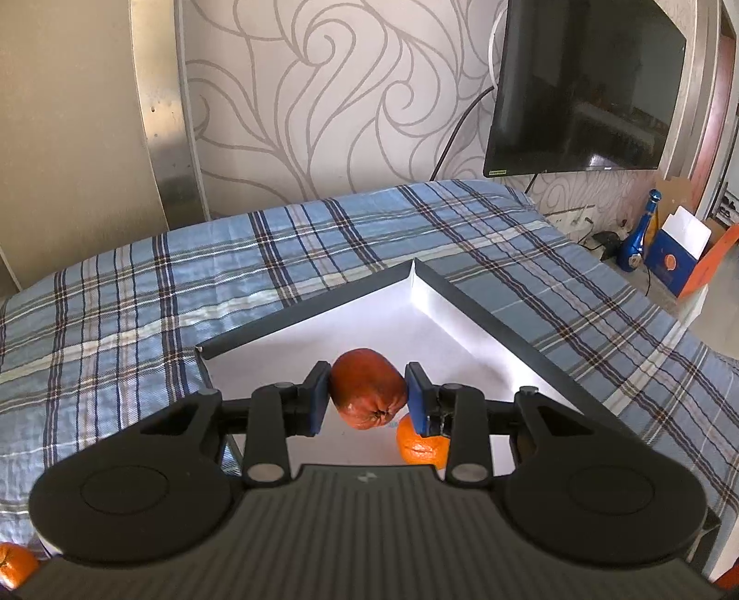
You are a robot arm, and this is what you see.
- what is distance of the white tray @ column 351, row 333 to the camera
- 24.7 centimeters.
- Please report the distance between the lens and the blue plaid cloth @ column 139, row 314.
- 26.0 centimeters.
- Work out how far the dark red fruit @ column 368, row 395 is from the camera's viewpoint.
- 12.9 centimeters.
- Report the depth value at the TV @ column 582, row 88.
- 50.8 centimeters.
- Need depth of the surface at column 216, row 436 from the camera.
- 7.9 centimeters.
- Distance of the surface at column 335, row 328 from camera < 14 centimeters? Yes or no?
- No.
- Find the distance between the surface at column 288, row 183 and the camera.
- 50.3 centimeters.
